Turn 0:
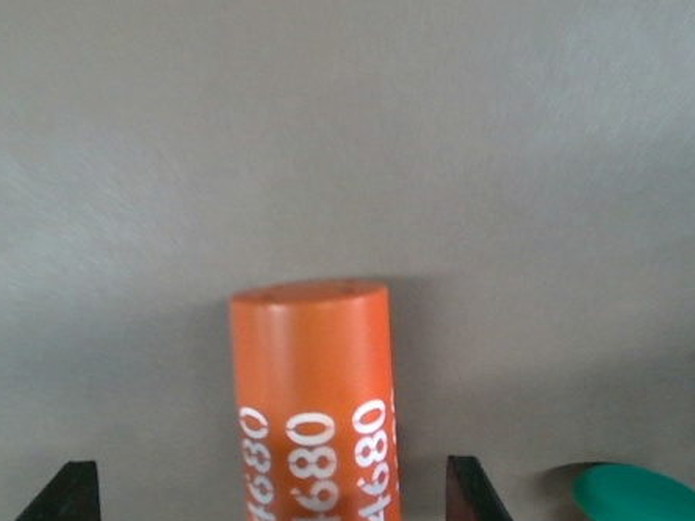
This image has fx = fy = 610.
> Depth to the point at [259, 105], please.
18.9 centimetres
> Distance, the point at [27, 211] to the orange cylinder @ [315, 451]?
12.4 centimetres
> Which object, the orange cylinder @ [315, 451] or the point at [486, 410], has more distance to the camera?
The point at [486, 410]
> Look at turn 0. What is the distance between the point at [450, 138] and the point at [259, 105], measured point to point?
6.0 centimetres
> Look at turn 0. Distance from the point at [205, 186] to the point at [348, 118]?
5.0 centimetres
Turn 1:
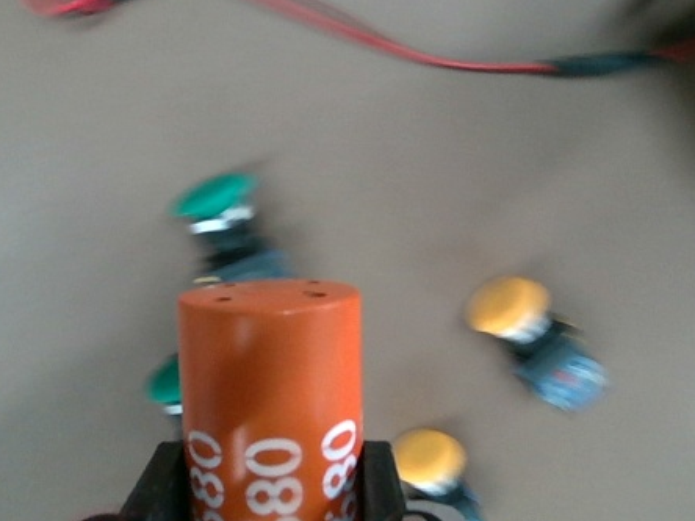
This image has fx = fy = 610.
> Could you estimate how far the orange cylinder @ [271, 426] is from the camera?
13.1 centimetres
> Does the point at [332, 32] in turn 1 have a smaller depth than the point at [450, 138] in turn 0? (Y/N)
N
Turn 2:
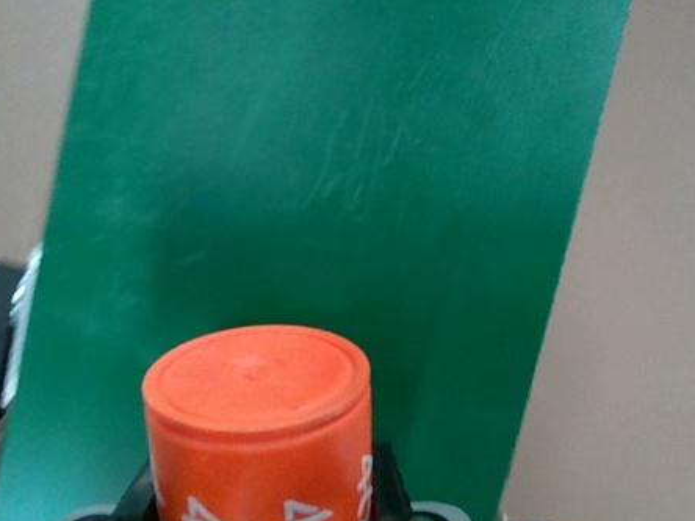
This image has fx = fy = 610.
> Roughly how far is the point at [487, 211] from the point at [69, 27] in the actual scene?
17.1 centimetres
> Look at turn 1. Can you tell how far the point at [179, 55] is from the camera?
28.6 centimetres
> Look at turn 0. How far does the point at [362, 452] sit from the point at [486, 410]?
5.0 centimetres
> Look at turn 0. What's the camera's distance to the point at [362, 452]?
16.5 centimetres
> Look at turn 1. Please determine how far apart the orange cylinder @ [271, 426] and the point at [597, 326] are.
29.0 centimetres
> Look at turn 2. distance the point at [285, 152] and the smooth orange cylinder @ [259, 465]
9.0 centimetres
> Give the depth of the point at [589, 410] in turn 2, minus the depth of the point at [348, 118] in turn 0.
8.1 centimetres
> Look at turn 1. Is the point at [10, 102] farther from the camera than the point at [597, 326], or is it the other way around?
The point at [597, 326]
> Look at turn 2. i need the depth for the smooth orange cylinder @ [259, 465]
10.3 centimetres
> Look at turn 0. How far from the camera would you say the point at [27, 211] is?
19.6 centimetres
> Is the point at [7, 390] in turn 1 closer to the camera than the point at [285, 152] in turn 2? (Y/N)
N
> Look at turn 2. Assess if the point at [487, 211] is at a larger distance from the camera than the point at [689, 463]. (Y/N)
N
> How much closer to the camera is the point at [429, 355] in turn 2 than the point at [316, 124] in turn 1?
13.0 centimetres
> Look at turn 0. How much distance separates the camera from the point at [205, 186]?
19.3 centimetres
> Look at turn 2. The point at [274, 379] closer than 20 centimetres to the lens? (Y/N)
Y
